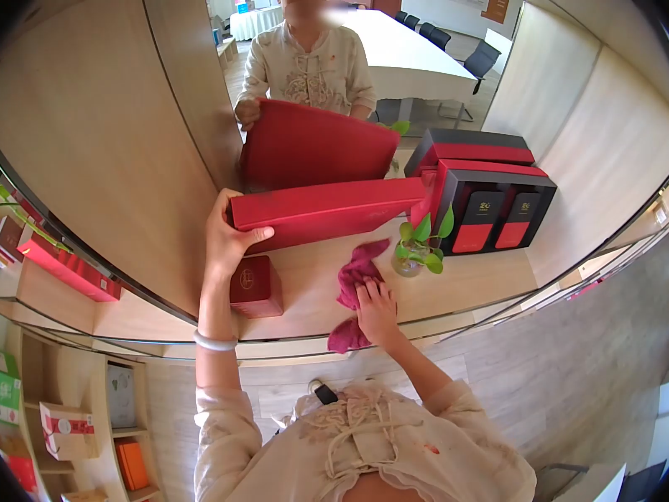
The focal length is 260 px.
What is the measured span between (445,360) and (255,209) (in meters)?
1.54

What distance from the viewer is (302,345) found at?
1.20 metres

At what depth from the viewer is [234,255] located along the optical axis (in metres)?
0.33

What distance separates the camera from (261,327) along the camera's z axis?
20.84 inches

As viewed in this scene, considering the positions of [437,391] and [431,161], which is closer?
[437,391]

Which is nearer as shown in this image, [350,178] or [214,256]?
[214,256]

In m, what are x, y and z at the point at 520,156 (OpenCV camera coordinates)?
(0.488, -0.248, 0.513)

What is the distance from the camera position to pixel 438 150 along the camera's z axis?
494 millimetres

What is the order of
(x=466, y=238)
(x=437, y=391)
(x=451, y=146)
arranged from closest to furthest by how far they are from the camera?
(x=437, y=391) → (x=451, y=146) → (x=466, y=238)

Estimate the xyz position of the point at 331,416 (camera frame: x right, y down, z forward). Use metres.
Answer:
(-0.004, 0.222, 0.294)

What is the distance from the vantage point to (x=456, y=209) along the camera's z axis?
20.34 inches

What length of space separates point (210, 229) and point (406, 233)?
0.33m

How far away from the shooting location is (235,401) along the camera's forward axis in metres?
0.32

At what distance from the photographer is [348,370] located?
4.252 feet

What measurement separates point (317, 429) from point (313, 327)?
27.7 centimetres

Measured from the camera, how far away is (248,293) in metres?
0.46

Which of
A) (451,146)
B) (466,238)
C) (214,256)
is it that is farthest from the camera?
(466,238)

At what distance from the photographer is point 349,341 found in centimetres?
51.6

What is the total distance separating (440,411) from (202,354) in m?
0.41

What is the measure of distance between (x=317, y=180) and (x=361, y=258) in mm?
214

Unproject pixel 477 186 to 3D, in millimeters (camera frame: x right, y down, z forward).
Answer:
(302, -137, 474)

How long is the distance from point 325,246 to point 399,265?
184 mm

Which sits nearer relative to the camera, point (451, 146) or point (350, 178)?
point (451, 146)
